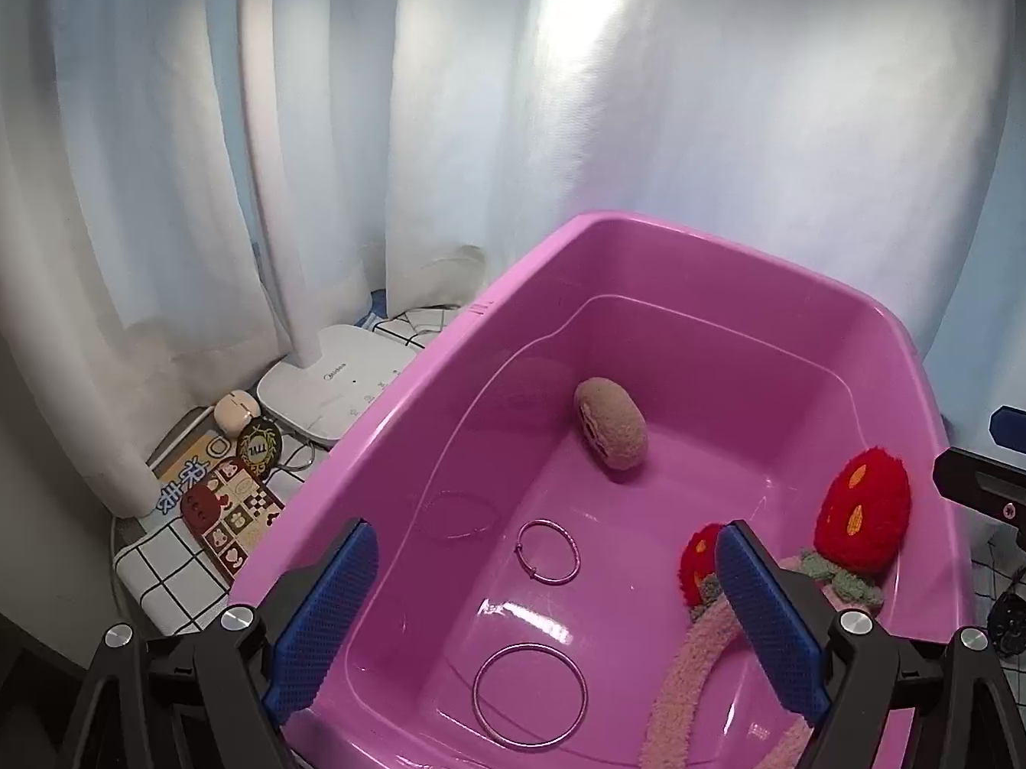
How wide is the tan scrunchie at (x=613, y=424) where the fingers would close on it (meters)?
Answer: 0.048 meters
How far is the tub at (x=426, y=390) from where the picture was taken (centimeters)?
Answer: 18.2 centimeters
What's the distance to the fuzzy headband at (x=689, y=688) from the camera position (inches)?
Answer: 9.7 inches
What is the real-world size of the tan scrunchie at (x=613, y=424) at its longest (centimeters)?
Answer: 8.2 centimeters
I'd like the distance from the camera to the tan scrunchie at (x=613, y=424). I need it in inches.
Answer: 14.0 inches
